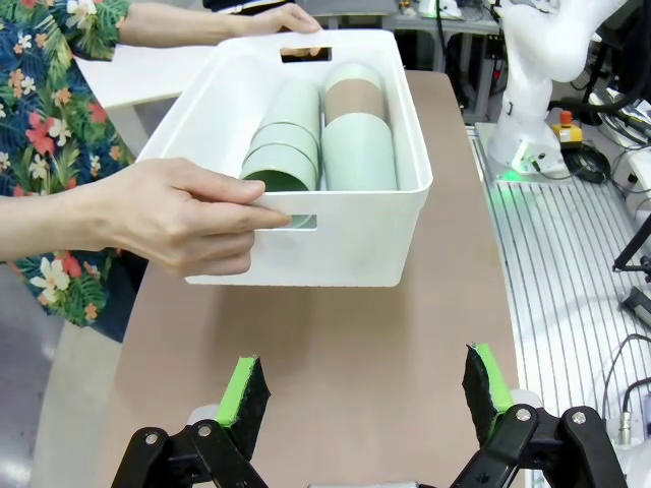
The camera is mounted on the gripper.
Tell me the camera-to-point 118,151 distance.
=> 614 millimeters
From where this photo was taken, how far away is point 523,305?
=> 648 millimeters
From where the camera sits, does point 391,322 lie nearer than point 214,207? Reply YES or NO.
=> NO
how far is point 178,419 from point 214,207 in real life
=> 359 millimeters
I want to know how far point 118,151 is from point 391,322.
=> 579 millimeters
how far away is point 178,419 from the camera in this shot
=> 449 millimeters
